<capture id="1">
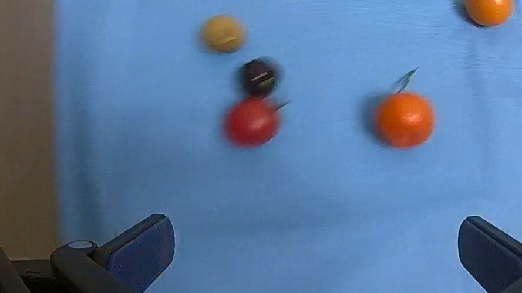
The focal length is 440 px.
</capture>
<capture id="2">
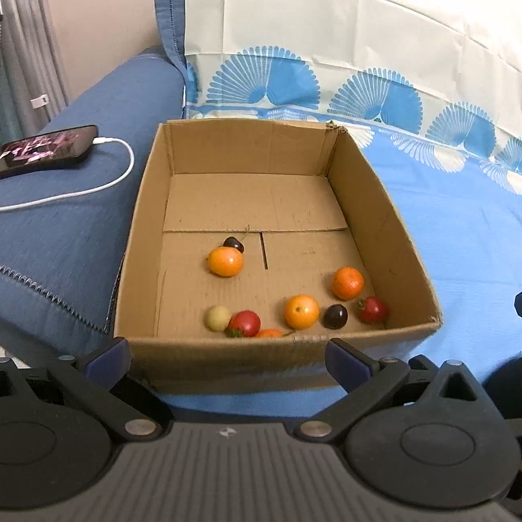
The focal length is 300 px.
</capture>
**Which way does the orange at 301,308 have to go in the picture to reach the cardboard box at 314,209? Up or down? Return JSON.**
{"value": "up"}

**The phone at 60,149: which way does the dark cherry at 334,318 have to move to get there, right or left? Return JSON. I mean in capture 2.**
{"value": "left"}

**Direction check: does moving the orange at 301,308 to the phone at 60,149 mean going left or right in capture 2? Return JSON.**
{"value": "left"}

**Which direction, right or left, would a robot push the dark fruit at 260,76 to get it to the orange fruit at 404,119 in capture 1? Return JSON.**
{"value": "right"}

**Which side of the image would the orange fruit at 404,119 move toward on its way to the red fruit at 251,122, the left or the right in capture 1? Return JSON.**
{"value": "left"}

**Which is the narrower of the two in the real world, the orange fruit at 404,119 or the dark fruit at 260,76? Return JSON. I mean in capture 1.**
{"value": "dark fruit"}

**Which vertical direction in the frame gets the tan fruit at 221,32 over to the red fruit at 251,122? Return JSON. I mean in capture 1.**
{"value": "down"}

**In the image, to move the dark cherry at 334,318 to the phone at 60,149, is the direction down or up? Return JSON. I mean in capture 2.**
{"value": "up"}

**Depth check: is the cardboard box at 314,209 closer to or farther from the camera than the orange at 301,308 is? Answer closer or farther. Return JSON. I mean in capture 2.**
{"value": "farther"}

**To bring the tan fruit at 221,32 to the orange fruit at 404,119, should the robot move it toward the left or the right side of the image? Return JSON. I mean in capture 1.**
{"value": "right"}

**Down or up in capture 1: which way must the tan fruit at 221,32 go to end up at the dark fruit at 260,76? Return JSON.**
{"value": "down"}

